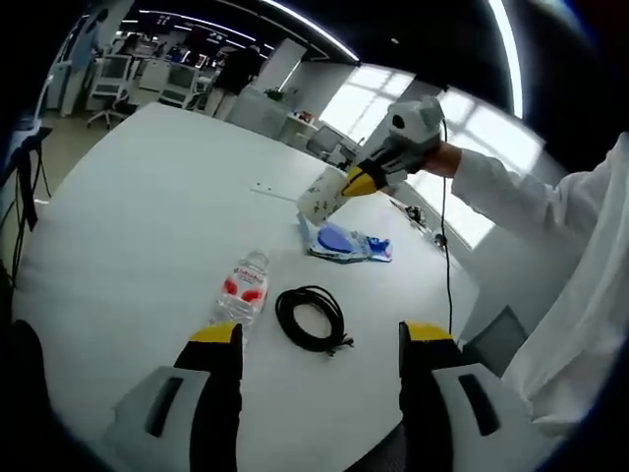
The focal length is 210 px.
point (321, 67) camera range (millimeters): 4506
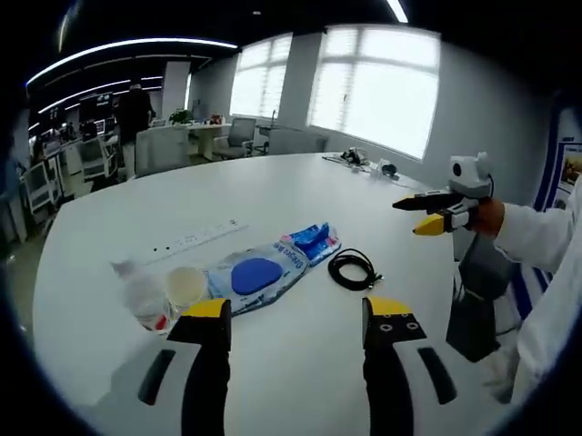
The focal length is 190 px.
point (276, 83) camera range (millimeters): 2848
